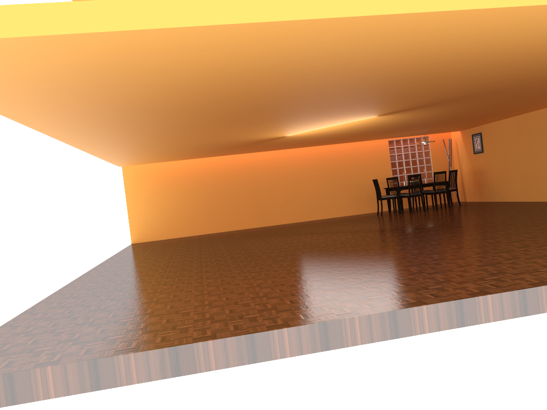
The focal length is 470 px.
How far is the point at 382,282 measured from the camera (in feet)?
11.6

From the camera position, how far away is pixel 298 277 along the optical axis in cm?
415

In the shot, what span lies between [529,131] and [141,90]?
26.2 ft

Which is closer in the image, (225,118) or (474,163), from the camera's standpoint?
(225,118)

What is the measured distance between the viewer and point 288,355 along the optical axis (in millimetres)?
2668

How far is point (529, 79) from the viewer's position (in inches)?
214

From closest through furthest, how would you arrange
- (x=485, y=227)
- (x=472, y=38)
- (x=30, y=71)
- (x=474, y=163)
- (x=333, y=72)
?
1. (x=30, y=71)
2. (x=472, y=38)
3. (x=333, y=72)
4. (x=485, y=227)
5. (x=474, y=163)

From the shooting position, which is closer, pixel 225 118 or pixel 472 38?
pixel 472 38

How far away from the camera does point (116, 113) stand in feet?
15.2

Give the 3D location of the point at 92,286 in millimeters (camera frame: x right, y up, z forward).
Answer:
(-1923, -870, 5024)

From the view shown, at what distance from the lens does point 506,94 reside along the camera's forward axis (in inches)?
252

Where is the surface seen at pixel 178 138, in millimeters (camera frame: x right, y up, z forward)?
(-1370, 969, 6844)

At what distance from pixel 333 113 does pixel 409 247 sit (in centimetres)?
212

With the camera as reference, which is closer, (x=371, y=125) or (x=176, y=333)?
(x=176, y=333)

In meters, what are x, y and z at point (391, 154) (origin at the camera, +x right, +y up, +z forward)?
(2.89, 1.24, 11.63)

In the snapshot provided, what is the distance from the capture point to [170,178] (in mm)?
10776

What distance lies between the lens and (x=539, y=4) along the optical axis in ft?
9.50

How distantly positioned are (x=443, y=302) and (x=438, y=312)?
65 mm

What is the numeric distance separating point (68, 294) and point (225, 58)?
9.62 feet

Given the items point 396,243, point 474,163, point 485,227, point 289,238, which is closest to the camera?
point 396,243

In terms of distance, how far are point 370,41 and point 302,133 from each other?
480 cm

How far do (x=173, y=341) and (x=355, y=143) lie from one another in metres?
9.43

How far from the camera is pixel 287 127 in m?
7.07
